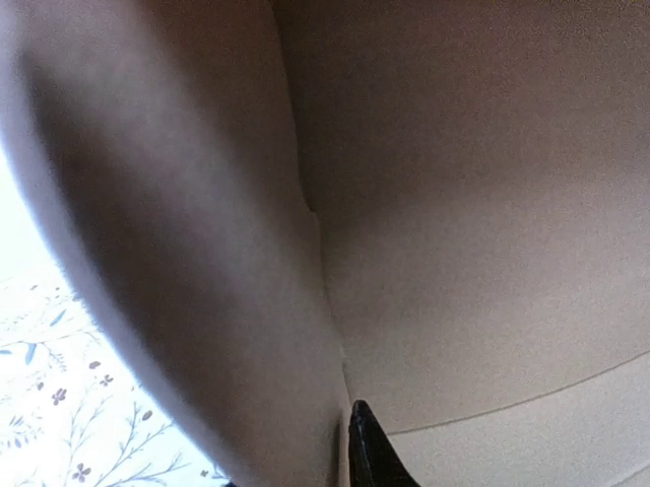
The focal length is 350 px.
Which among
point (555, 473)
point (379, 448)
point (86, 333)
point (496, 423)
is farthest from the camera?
point (86, 333)

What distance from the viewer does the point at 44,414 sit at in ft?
0.561

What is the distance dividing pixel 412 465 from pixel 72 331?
30.1 cm

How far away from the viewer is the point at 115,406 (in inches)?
7.04

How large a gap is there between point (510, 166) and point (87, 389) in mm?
276

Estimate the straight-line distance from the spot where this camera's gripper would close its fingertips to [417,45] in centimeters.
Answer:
10.2

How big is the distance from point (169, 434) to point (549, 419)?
19.8cm

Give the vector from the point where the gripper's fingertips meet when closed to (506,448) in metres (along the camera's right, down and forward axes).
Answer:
(0.083, 0.042, 0.029)

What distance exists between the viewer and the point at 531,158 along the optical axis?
0.081 metres

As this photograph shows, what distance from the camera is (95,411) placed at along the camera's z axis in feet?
0.574

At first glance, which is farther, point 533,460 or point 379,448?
point 533,460

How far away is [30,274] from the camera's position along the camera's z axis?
1.286 ft

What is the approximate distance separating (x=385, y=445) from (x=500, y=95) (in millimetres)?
89

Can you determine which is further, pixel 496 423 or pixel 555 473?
pixel 496 423

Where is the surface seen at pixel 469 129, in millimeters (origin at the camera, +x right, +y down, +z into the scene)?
(37, -27, 78)

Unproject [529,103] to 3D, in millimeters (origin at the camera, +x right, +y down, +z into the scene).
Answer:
(54, -35, 75)

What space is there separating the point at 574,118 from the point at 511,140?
0.028m

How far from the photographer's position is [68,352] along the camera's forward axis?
0.756ft

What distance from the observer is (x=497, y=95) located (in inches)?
2.94

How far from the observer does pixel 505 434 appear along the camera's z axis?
12.7cm

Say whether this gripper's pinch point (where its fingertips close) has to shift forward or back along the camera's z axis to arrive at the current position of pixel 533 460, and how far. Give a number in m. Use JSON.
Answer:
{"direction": "forward", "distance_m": 0.019}

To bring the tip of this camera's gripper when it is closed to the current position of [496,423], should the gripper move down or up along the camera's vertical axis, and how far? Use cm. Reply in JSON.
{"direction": "down", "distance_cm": 3.4}

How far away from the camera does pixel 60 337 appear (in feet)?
0.822

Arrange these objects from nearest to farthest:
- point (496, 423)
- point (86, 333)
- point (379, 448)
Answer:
point (379, 448) → point (496, 423) → point (86, 333)

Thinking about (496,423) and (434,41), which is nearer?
(434,41)

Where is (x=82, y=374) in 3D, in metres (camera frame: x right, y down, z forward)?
(-0.182, 0.104, 0.206)
